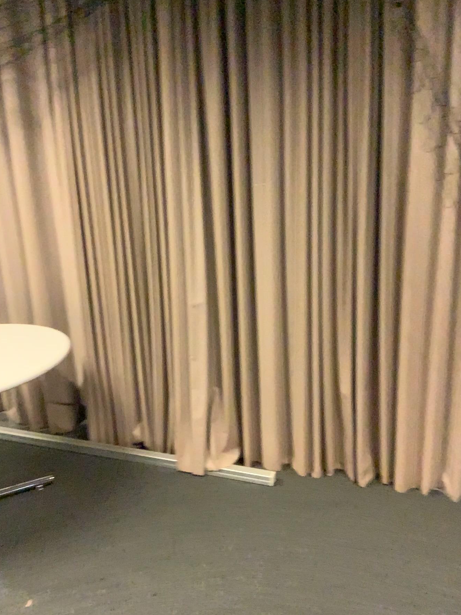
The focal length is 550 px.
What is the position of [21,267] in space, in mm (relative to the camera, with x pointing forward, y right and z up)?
(3004, -1132, 215)

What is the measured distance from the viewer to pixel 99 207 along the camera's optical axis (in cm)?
266

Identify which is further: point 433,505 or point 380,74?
point 433,505

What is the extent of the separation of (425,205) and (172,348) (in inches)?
51.4

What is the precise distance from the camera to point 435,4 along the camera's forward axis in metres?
2.01

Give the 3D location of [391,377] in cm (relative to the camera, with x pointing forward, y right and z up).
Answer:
(249, 72, -31)

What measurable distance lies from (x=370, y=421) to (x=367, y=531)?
20.5 inches

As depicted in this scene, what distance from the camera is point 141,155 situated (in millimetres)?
2549

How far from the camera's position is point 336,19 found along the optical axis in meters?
2.13

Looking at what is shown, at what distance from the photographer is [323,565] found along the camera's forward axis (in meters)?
2.10

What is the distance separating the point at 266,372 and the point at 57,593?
4.07ft

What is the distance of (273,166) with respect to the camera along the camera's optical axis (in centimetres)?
238

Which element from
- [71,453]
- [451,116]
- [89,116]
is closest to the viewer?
[451,116]

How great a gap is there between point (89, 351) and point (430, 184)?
1.85 meters

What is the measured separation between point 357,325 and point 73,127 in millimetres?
1614

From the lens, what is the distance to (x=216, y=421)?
2758 mm

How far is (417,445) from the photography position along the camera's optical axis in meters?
2.48

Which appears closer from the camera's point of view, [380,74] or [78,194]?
[380,74]

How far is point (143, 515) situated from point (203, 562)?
0.41 metres

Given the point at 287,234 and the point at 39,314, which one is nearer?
the point at 287,234

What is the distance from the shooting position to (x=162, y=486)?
2636 millimetres

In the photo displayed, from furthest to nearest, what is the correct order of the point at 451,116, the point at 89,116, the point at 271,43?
the point at 89,116 → the point at 271,43 → the point at 451,116

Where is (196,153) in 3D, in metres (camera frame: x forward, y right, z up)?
(2.43, -0.15, 0.68)
